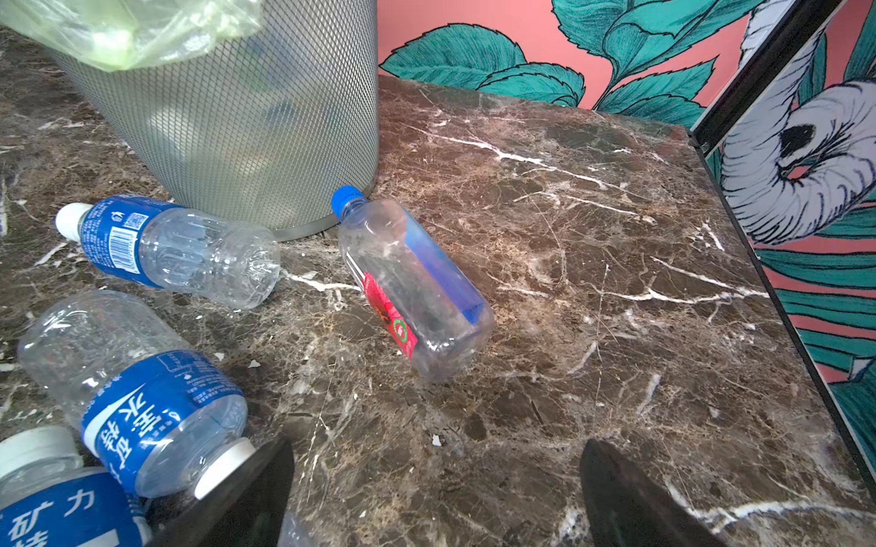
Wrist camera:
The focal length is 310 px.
Q: If you cut the picture in two and binned the half without the white-capped bottle at (156, 411), which half, right or left, did you bin?
A: Right.
Q: Is the white-capped bottle at (156, 411)'s pixel x-coordinate less than half the image width?
A: Yes.
Q: Going from the bottom of the image toward the top, which do you get to later: the white-capped bottle at (156, 411) or the blue-labelled bottle at (433, 310)?
A: The blue-labelled bottle.
